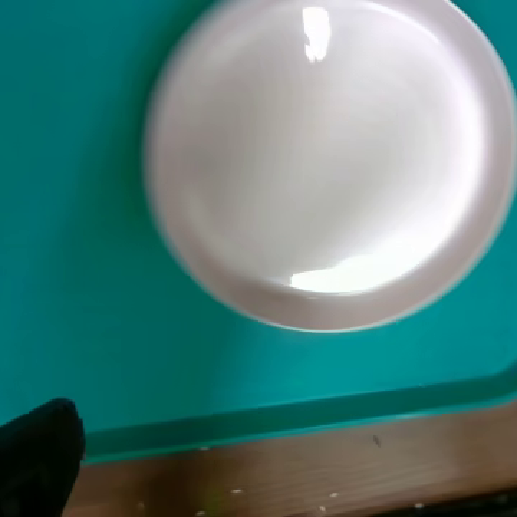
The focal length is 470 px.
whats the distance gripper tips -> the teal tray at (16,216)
roughly 22.6 centimeters

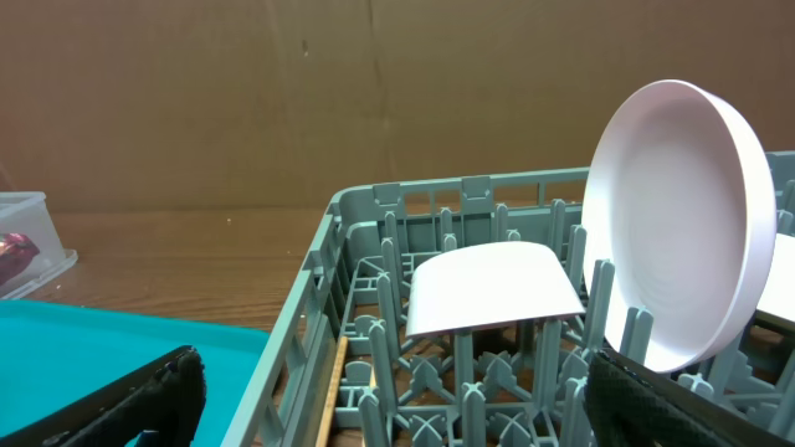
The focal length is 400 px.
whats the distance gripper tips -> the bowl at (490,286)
roughly 15.7 centimeters

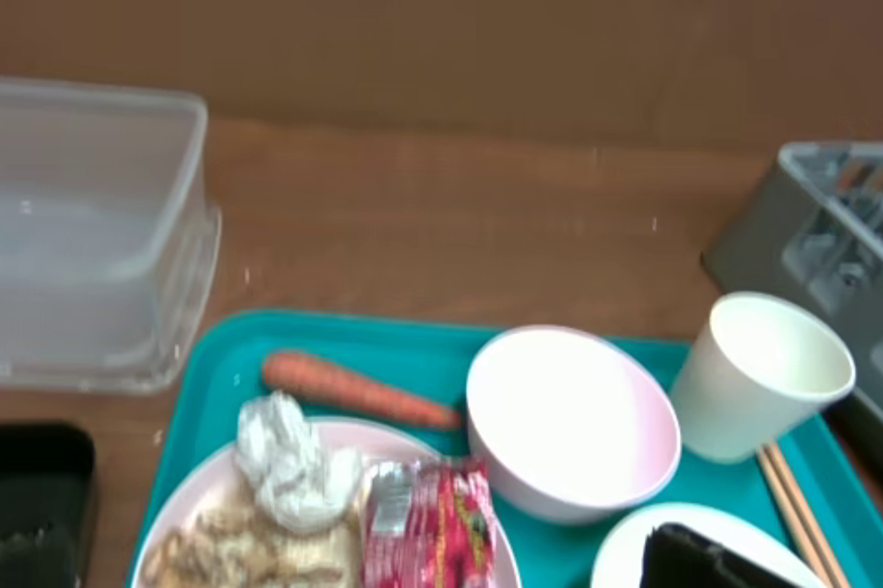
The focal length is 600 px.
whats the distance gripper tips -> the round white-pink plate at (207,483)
roughly 24.5 centimeters

